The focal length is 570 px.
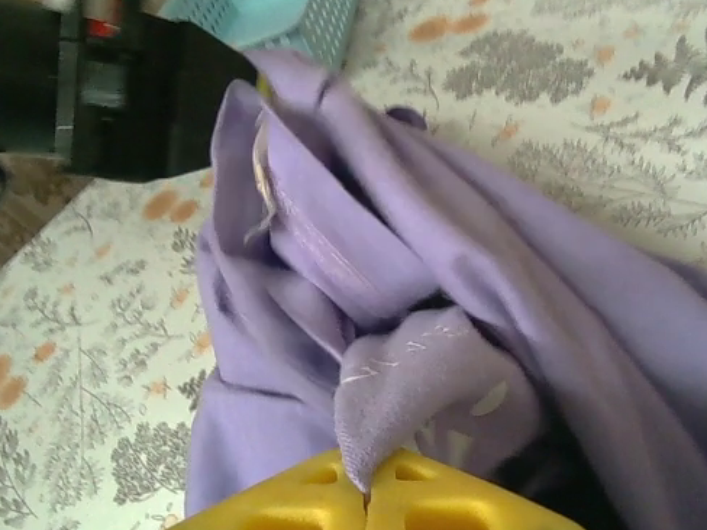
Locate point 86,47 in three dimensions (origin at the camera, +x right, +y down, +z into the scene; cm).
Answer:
(-8.7, -7.1, 18.1)

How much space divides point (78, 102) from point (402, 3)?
0.478m

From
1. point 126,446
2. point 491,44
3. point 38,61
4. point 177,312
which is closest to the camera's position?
point 38,61

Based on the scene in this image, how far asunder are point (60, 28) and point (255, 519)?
185 millimetres

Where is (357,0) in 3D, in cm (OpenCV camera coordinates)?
(0.4, -28.8, 61.1)

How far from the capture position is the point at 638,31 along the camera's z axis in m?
0.410

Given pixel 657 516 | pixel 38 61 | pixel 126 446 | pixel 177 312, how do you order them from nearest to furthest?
1. pixel 657 516
2. pixel 38 61
3. pixel 126 446
4. pixel 177 312

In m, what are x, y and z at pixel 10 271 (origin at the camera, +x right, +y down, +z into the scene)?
(-0.351, 0.007, 0.578)

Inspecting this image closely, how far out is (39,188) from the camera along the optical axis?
2.180ft

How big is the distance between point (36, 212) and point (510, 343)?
67.5 cm

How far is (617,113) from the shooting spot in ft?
1.209

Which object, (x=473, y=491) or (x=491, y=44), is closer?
(x=473, y=491)

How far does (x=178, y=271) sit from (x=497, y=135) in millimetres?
269

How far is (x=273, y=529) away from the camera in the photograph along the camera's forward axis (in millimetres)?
72

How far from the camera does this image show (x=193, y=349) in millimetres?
396

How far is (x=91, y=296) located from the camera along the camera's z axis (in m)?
0.488

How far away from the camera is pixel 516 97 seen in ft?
1.376

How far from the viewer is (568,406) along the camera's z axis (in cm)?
14.5

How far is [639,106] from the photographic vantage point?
36.4cm

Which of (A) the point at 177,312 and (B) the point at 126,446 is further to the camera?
(A) the point at 177,312

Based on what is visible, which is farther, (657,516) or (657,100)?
(657,100)

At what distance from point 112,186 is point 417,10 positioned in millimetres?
366

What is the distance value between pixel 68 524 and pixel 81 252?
0.274m
